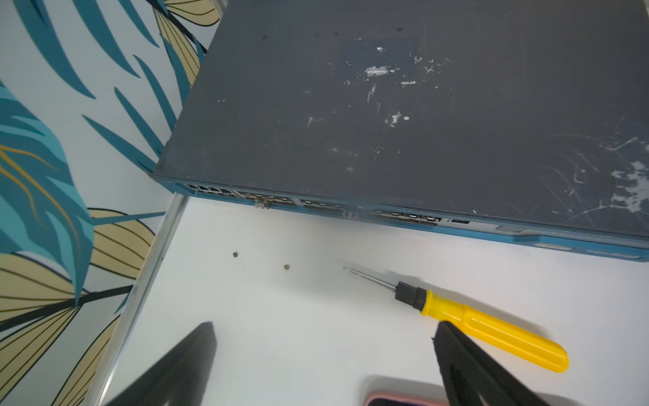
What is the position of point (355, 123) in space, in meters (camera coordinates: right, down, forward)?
(0.030, -0.069, 0.213)

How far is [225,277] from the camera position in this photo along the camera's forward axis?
0.233 m

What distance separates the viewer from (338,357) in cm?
18.8

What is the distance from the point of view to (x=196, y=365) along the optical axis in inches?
3.21

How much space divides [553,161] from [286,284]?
0.770ft

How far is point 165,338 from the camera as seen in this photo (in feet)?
0.728

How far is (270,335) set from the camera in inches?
8.05

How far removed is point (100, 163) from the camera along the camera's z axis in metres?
0.255

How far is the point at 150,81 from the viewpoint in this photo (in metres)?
0.300

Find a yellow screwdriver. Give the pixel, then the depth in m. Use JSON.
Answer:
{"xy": [491, 333], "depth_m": 0.161}

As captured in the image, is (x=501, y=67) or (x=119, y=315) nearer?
(x=501, y=67)

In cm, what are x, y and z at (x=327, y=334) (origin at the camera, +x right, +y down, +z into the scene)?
(0.3, 10.7, 19.6)

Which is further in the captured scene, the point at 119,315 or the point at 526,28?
the point at 119,315

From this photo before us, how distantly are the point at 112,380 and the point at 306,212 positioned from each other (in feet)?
0.783

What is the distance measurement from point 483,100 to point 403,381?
8.82 inches

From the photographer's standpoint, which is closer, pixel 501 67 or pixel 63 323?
pixel 501 67

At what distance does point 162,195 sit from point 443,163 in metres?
0.362

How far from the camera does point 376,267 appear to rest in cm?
20.8
